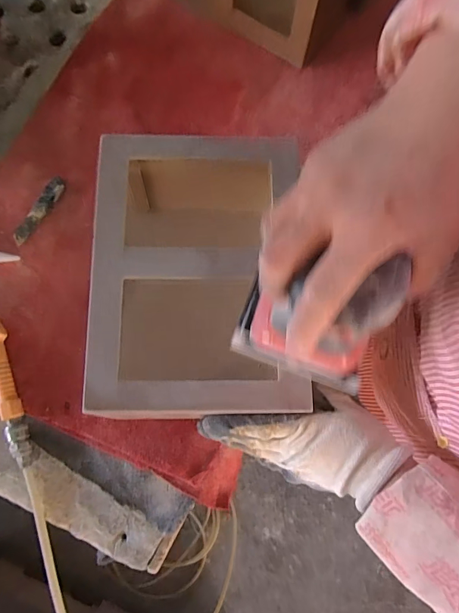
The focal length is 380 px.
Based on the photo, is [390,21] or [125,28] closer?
[390,21]

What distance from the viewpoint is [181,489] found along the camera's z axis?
403 mm

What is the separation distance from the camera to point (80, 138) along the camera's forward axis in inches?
20.65

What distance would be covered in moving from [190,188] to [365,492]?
1.283ft

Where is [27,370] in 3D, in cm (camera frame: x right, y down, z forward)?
(-23.9, 7.8, 43.8)

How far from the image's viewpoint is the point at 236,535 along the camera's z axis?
107.4 centimetres

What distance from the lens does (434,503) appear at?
0.268 meters

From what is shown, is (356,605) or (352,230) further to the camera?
(356,605)

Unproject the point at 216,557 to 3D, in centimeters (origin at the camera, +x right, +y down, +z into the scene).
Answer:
(-3.7, 73.8, 103.3)

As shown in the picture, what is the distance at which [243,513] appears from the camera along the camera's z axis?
45.66 inches

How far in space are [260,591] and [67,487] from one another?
90.3cm

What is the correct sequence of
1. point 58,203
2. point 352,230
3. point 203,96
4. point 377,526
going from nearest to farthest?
point 352,230 → point 377,526 → point 58,203 → point 203,96

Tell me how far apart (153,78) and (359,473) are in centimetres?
57.4

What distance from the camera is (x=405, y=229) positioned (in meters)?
0.202

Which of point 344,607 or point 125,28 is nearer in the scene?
point 125,28

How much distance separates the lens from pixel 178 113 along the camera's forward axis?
0.553 metres

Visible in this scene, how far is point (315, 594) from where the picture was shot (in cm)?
103.9

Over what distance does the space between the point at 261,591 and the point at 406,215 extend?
118.6 centimetres

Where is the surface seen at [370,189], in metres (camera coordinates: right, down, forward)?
(0.071, -0.057, 0.204)

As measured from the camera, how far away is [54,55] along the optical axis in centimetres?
59.9

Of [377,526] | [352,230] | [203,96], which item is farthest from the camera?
[203,96]

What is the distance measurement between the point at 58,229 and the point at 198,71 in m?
0.306

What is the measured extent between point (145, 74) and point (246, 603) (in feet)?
4.089
